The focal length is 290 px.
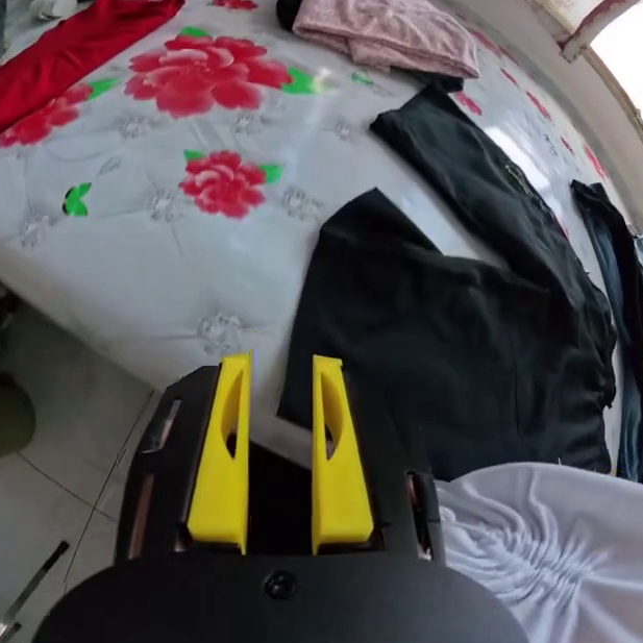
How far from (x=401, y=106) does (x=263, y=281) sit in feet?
1.236

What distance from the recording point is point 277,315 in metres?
0.234

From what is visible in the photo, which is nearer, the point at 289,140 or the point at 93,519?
the point at 289,140

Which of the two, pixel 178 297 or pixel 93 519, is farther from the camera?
pixel 93 519

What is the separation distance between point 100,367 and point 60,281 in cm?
88.2

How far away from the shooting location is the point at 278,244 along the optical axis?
25.2 centimetres

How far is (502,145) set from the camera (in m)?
0.493

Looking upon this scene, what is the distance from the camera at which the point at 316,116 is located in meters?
0.312

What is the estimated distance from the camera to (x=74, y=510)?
0.670m

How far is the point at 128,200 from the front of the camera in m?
0.209

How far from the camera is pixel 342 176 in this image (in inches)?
11.86

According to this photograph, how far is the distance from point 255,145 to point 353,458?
30.5 cm

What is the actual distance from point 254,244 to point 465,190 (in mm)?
307

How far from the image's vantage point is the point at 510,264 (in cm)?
36.8

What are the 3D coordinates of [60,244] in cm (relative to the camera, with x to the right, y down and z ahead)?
(-21.3, -7.2, 18.0)

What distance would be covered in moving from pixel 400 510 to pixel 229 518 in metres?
0.042

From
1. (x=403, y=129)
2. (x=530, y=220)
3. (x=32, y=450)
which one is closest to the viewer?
(x=403, y=129)

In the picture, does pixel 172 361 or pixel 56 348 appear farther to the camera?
pixel 56 348

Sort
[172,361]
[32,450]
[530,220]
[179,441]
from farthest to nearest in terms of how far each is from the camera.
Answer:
[32,450], [530,220], [172,361], [179,441]

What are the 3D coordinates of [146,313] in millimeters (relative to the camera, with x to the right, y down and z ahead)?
(-133, -9, 199)

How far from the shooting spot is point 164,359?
203 millimetres

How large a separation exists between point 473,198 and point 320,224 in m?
0.242

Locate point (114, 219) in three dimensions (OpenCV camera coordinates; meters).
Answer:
(-0.170, -0.091, 0.201)
